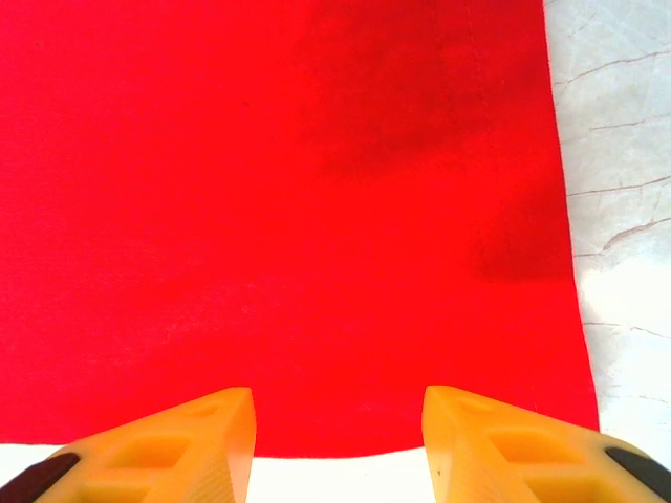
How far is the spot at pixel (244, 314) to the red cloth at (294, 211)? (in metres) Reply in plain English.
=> Estimated: 0.04 meters.
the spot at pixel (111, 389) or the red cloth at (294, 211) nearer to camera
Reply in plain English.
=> The red cloth at (294, 211) sits closer.
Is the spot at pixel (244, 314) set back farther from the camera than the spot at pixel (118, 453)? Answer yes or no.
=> yes
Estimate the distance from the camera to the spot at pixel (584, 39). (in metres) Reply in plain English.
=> 0.08 meters.
